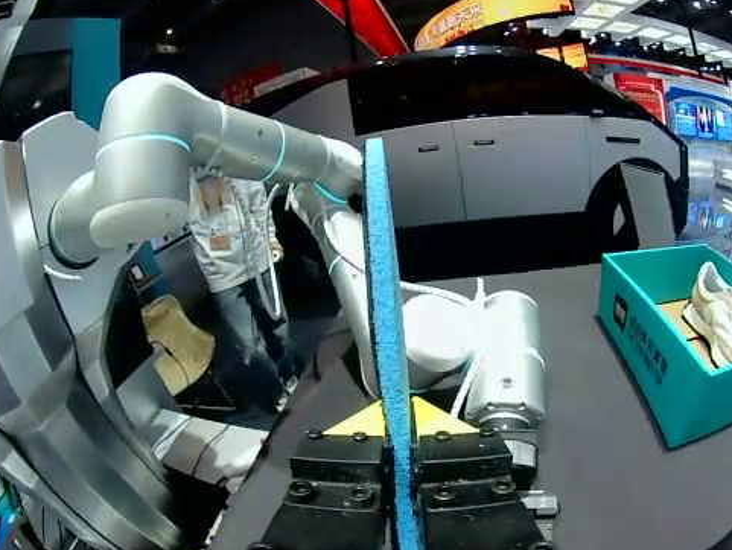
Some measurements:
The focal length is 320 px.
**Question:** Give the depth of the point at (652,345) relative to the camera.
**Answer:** Roughly 314 mm from the viewpoint.

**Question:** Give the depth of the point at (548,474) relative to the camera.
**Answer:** Roughly 297 mm from the viewpoint.

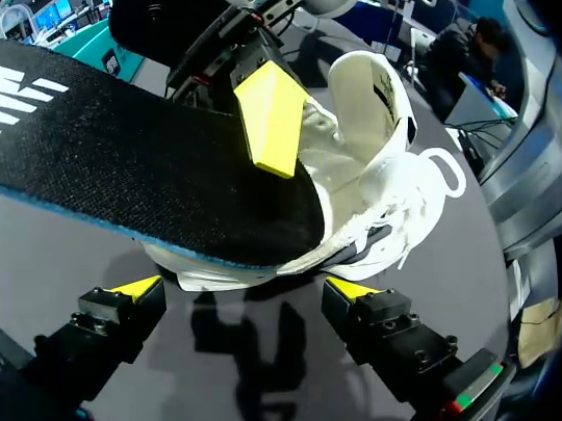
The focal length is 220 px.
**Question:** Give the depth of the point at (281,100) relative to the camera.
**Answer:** Roughly 82 mm from the viewpoint.

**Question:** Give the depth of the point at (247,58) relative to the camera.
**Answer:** Roughly 88 mm from the viewpoint.

